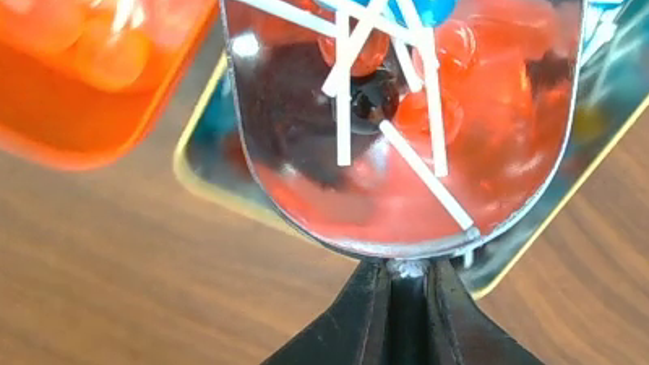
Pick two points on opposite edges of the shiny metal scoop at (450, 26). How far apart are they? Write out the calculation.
Physical size ≈ 5.9 cm
Endpoints: (226, 26), (581, 26)
Apparent size = 581 - 226 = 355 px
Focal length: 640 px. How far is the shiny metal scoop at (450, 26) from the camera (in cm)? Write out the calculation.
Distance from the camera = focal length * physical size / apparent size = 640 * 5.9 / 355 = 10.6 cm
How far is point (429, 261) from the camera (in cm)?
12.7
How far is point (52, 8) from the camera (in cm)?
19.4
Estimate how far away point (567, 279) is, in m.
0.29
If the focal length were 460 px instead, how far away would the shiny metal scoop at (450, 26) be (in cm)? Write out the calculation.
Distance from the camera = focal length * physical size / apparent size = 460 * 5.9 / 355 = 7.6 cm
